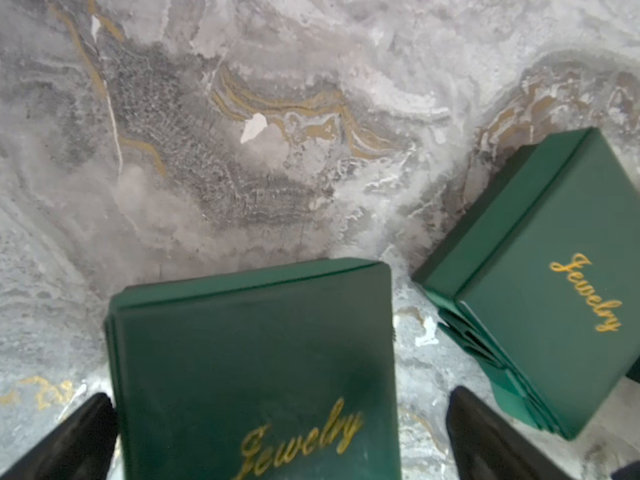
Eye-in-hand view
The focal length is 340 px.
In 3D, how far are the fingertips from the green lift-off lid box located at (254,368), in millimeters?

15

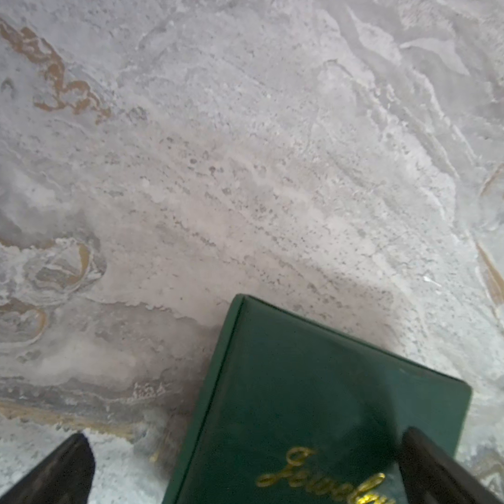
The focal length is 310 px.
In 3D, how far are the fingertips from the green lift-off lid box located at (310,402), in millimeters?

24

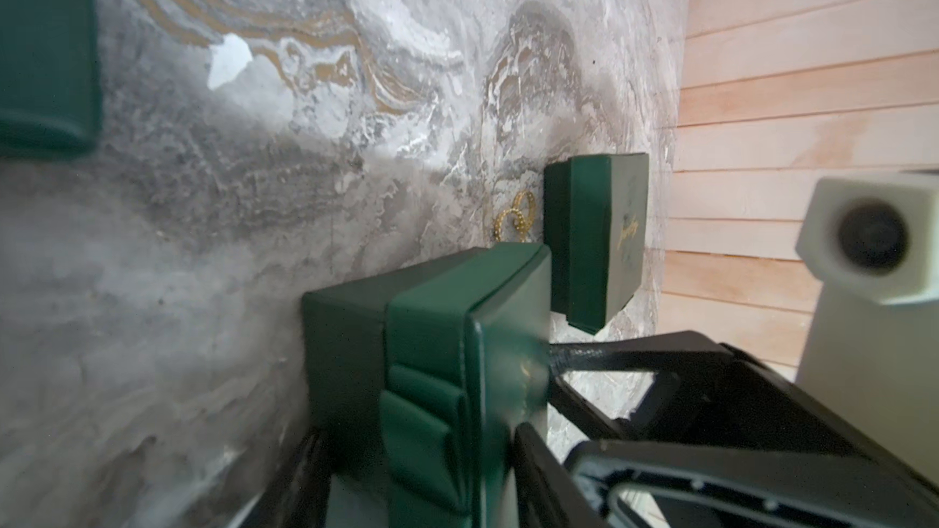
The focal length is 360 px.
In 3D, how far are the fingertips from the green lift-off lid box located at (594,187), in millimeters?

141

